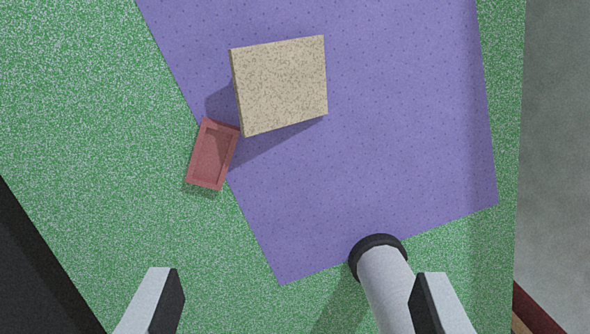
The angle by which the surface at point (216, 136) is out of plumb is 90°.
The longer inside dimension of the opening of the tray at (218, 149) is 7.1 cm.
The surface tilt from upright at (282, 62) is 65°.
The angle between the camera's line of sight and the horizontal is 65°.
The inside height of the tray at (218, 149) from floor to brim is 0.8 cm.
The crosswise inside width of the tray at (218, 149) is 3.2 cm.
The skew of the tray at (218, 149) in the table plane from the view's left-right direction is 69°.
